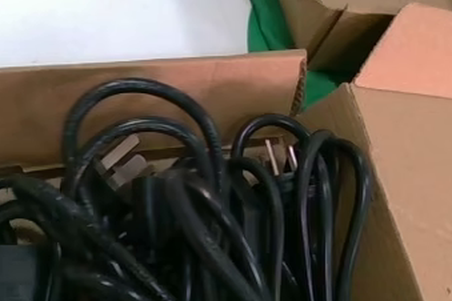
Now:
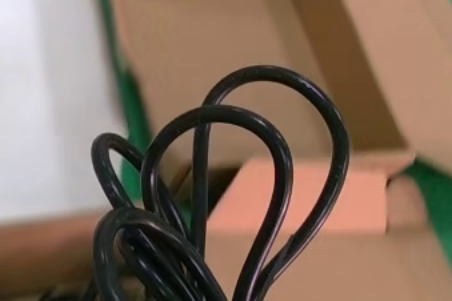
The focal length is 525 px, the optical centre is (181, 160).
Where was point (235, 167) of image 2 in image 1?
[389, 13]
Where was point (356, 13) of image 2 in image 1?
out of view
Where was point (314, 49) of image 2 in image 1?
out of view
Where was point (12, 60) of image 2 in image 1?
out of view
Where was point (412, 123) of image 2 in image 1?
out of view
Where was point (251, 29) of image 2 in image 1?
out of view
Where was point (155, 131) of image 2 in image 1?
out of view
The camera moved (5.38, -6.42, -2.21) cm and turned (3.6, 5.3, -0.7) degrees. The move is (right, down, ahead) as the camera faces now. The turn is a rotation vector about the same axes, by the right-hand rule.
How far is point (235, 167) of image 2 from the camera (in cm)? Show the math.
Match in image 1: (389, 13)
Lens distortion: small
Without the rotation = (389, 13) rotated by (-3.6, -5.3, 0.7) degrees = (333, 54)
Disparity in y = 54 − 167 = -113 px
Pixels from centre = 54 − 160 = -106 px
Depth = (focal length × move down − pixels from centre × move ahead) ÷ disparity = (525 × (-6.42) − (-106) × (-2.21)) ÷ (-113) = (-3370.5 − 234.26) ÷ (-113) = -3604.76 ÷ (-113) = 31.9 cm
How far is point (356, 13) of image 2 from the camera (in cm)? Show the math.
Match in image 1: out of view, so can't triangulate
Estimated depth ≈ 45.1 cm
